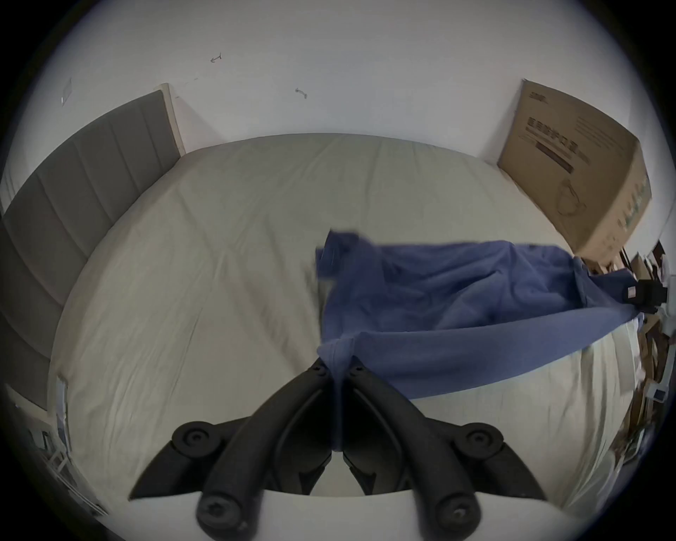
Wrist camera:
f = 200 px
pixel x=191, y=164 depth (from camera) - 51.8 cm.
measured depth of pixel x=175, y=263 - 24.4 cm.
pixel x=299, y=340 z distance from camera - 19.0 cm.
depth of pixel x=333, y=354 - 9.8 cm.
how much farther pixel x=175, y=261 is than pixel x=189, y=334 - 6.4 cm.
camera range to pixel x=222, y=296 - 21.6 cm.
